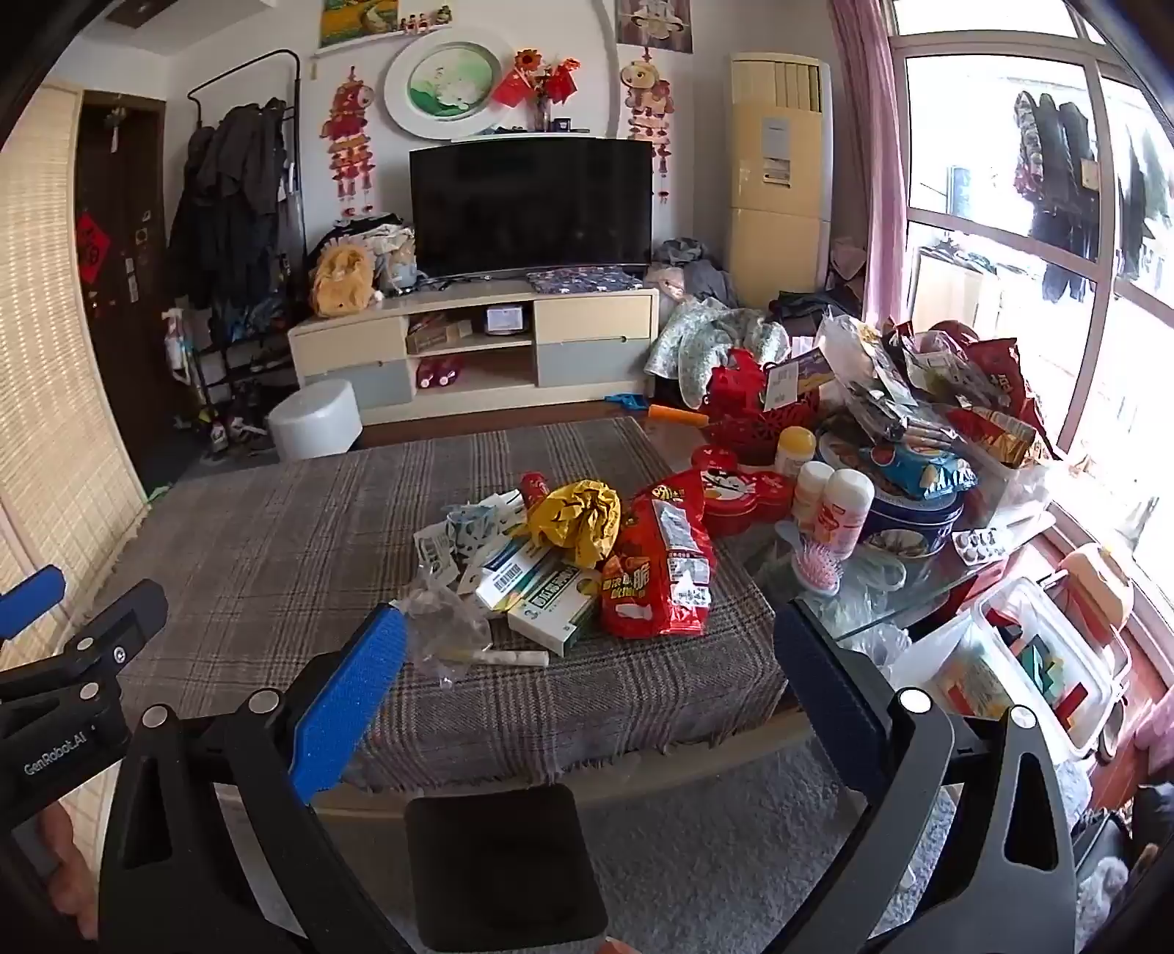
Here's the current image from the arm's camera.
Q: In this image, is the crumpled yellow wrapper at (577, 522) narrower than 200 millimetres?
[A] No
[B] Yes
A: B
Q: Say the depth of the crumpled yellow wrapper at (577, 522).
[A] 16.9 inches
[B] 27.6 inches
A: A
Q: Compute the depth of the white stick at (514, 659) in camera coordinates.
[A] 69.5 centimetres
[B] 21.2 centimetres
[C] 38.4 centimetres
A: C
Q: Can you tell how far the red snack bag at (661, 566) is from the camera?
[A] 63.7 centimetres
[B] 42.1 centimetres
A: B
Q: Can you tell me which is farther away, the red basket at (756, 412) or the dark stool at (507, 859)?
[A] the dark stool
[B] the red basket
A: B
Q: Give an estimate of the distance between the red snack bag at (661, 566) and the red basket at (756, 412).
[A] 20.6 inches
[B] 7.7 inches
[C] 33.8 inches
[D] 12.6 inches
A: D
